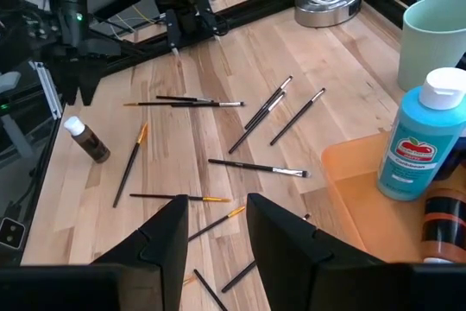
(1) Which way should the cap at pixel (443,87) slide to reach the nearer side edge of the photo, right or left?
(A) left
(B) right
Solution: (B) right
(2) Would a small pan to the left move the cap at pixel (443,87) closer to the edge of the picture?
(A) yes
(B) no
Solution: (A) yes
